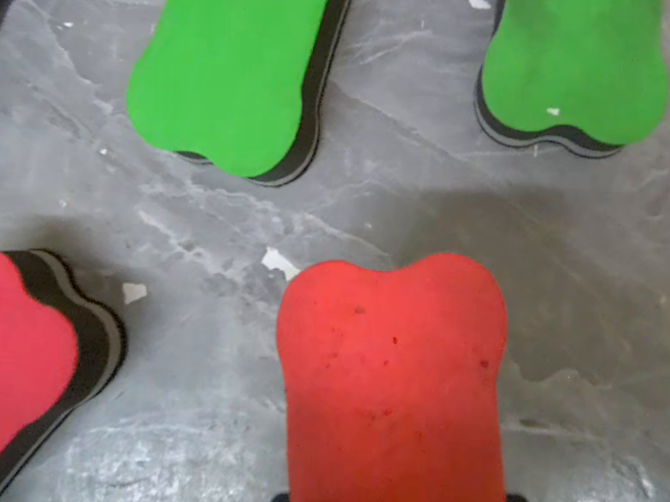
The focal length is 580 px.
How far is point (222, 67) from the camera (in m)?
0.127
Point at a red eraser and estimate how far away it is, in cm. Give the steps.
Location: (391, 341)
Endpoints: (290, 480), (503, 480)
Apparent size = 503 - 290 = 213 px
True size ≈ 3.1 cm
Distance from the camera = focal length * true size / apparent size = 580 * 3.1 / 213 = 8.4 cm
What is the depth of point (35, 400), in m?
0.121
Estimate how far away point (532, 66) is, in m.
0.123
